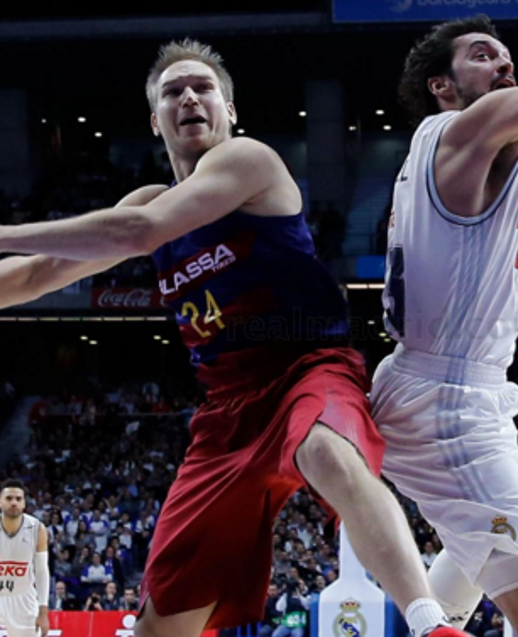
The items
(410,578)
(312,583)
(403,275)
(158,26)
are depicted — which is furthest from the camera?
(158,26)

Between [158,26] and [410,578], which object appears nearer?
[410,578]

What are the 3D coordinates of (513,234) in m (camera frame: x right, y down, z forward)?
(0.91, -0.30, 4.76)

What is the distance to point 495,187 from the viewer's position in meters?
4.71

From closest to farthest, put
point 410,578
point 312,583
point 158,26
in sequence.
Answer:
point 410,578, point 312,583, point 158,26

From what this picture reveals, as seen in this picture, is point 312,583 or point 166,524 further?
point 312,583

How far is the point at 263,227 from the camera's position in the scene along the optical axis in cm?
486

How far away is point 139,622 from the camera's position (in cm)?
483

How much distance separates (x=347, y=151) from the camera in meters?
34.8

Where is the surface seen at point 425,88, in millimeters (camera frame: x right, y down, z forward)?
(652, -897, 5201)

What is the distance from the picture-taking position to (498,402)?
4.67m

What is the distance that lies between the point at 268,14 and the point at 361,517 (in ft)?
89.9

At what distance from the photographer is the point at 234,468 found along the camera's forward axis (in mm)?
4649

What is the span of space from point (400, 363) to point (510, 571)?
0.86 meters

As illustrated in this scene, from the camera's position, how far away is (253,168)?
470cm

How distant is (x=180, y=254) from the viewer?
497 cm

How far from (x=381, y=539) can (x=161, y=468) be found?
78.9ft

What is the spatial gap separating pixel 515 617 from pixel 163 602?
1.21 metres

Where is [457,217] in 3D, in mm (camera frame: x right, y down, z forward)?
(694, -351, 4659)

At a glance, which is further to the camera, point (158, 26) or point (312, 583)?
point (158, 26)

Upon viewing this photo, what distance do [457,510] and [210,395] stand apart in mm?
1054

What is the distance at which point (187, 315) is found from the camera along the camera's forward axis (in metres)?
4.97

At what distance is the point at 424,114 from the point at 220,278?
113cm
